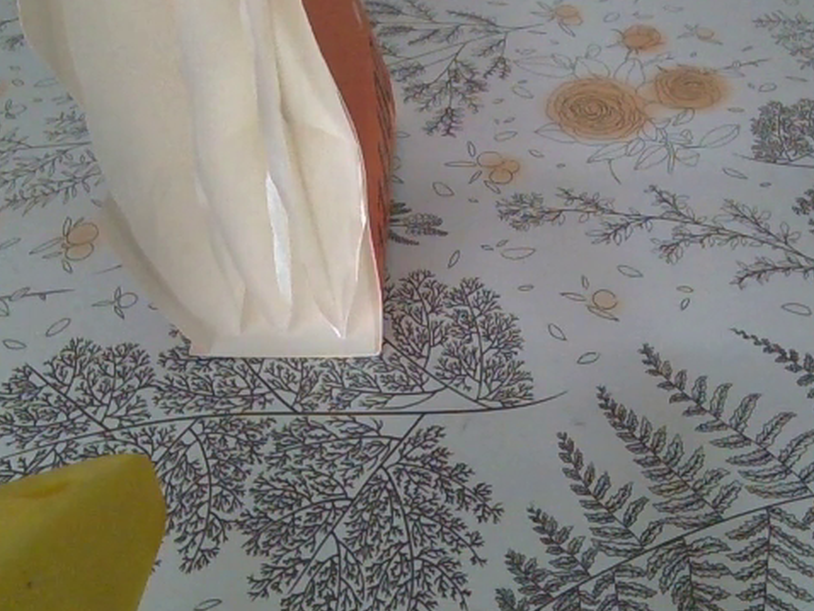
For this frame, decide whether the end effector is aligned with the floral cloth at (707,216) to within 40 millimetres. no
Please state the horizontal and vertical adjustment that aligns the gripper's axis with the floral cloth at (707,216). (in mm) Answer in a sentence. In the gripper frame, pointing the fingers straight at the floral cloth at (707,216) calls for a shift of 77 millimetres to the right and 21 millimetres down.
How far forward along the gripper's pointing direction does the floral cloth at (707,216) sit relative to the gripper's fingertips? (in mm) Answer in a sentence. The forward distance from the fingertips along the approach axis to the floral cloth at (707,216) is 140 millimetres.
